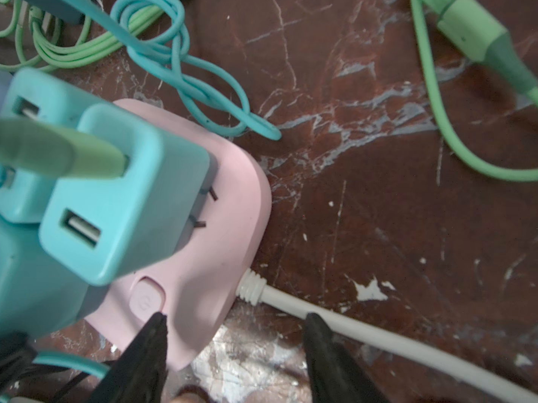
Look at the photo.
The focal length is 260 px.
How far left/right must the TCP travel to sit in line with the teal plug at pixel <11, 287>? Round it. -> Left 6 centimetres
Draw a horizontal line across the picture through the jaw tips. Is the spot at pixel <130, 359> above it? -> No
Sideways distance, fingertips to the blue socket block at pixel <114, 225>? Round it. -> Left 3 centimetres
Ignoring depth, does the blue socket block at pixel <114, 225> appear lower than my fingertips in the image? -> No
